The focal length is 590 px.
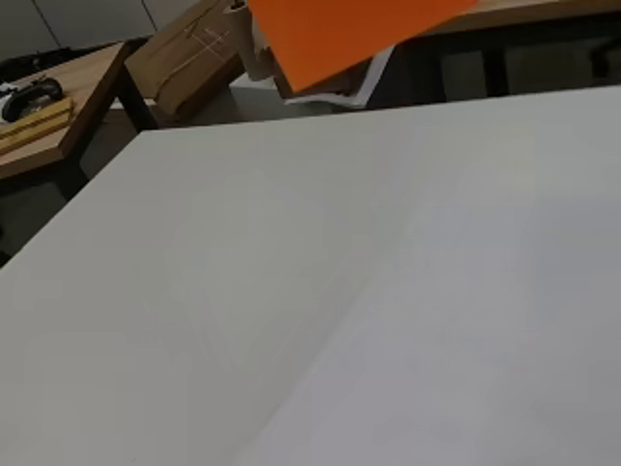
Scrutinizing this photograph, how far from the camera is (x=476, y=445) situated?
12.13 inches

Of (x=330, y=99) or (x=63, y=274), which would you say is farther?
(x=330, y=99)

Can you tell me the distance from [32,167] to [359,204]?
3.166 feet

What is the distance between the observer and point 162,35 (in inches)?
121.84

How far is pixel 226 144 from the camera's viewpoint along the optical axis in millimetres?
663

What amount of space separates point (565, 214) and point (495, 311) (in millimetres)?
97

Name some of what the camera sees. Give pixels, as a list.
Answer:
- orange cube (348, 33)

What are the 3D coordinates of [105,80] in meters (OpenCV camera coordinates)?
(-0.523, -0.385, 1.497)

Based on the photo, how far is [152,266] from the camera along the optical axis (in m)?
0.528

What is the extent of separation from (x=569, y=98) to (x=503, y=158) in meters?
0.093

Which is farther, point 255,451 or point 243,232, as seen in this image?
point 243,232

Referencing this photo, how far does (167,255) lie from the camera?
53.3 centimetres

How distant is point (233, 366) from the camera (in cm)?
40.5

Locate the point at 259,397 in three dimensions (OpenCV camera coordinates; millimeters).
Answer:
(-35, 105, 378)

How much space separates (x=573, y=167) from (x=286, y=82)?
3.671 feet

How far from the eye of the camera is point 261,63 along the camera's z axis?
1604 mm

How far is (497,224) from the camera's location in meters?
0.425

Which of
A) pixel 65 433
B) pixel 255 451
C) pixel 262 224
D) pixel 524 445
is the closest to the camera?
pixel 524 445
